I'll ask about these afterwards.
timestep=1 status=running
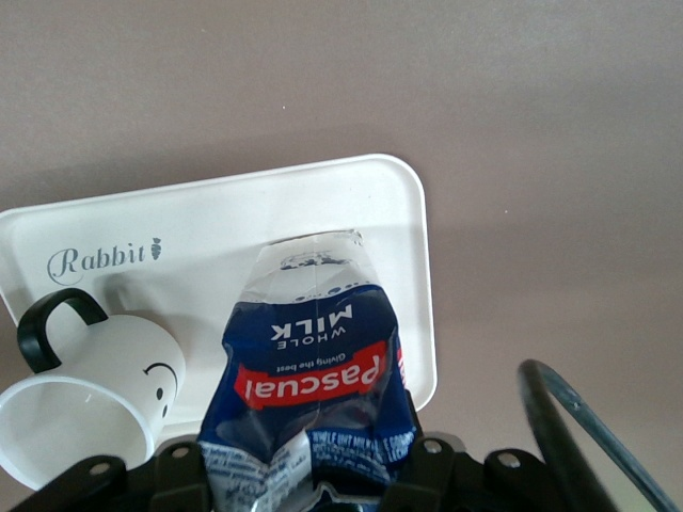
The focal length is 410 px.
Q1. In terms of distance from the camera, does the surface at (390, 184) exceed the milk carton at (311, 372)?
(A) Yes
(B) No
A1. A

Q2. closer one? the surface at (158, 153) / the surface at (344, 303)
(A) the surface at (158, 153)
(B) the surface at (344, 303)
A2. B

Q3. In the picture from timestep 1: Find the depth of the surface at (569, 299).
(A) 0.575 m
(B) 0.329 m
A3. B

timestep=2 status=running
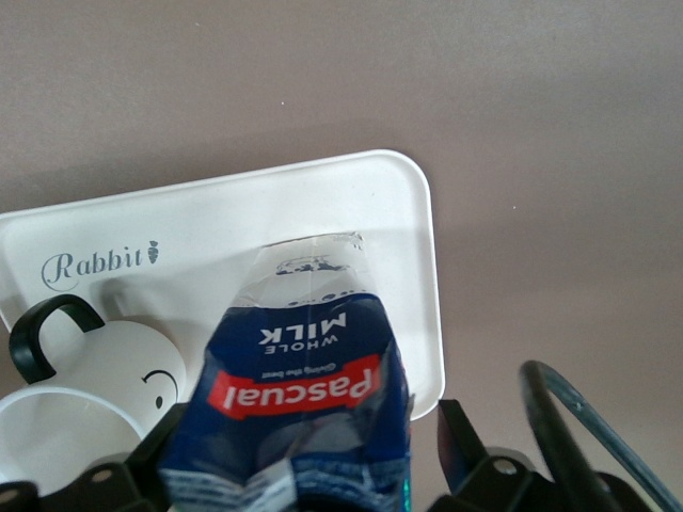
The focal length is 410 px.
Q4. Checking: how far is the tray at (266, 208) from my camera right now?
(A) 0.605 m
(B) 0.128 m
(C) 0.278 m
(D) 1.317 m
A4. C

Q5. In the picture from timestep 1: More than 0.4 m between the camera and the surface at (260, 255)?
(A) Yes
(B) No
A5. B

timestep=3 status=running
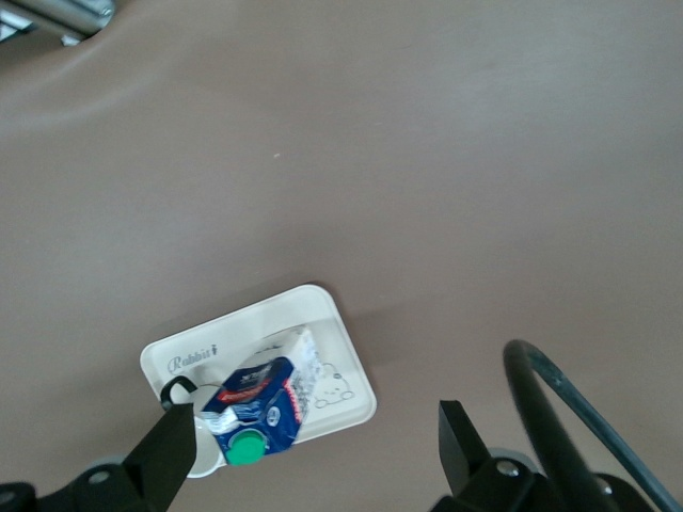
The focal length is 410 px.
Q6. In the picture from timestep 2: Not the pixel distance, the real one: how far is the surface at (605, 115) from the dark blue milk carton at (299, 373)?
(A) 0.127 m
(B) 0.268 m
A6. B

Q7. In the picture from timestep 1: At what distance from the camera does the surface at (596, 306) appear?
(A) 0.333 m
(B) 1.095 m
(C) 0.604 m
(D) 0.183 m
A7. A

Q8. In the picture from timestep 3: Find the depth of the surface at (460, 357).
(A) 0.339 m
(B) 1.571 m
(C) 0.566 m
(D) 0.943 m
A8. C

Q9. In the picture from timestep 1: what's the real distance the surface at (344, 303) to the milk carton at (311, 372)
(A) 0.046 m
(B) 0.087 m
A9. A

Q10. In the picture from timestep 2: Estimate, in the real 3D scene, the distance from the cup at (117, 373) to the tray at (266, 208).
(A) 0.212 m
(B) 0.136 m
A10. B

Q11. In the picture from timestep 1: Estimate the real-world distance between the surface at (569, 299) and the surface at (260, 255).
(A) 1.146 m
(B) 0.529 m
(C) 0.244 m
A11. C

